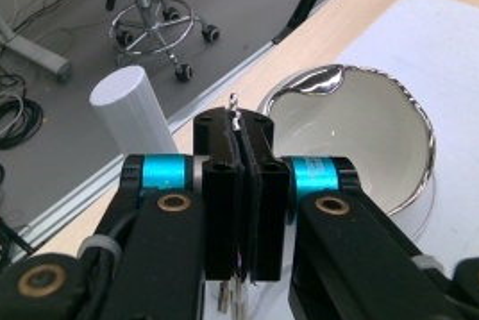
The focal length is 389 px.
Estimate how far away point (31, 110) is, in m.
1.433
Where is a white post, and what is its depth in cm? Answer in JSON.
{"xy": [133, 112], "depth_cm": 12.0}
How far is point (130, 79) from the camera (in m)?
0.122
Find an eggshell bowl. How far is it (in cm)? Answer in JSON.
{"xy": [360, 131], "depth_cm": 32.8}
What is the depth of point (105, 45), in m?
1.587
